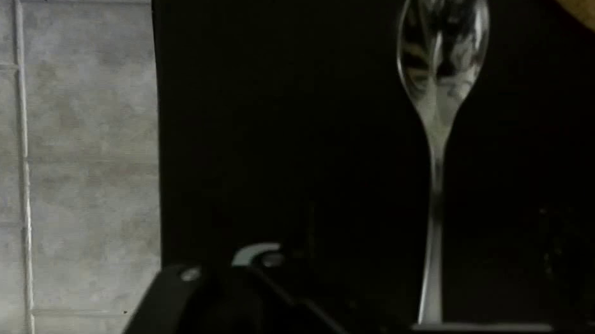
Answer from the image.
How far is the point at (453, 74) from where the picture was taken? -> about 167 millimetres
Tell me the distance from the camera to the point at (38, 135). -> about 954 millimetres
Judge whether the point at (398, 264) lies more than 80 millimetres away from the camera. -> yes
